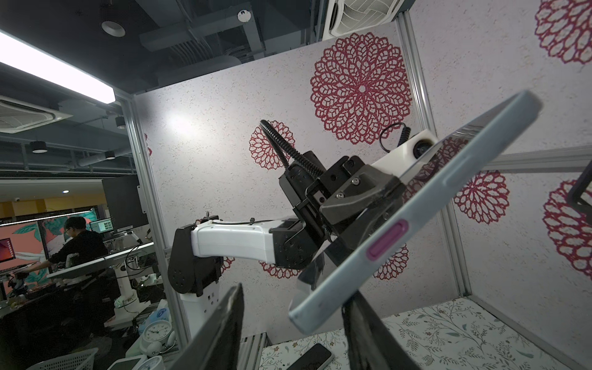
Operator: The magenta side button at <397, 230> right of the gripper? Yes or no?
Robot: yes
Operator: In the gripper's own coordinates, how far up or down is the magenta side button at <397, 230> from its approach axis?
Robot: up: 33 mm
Operator: What's the depth of the magenta side button at <397, 230> in this frame?
Robot: approx. 83 mm
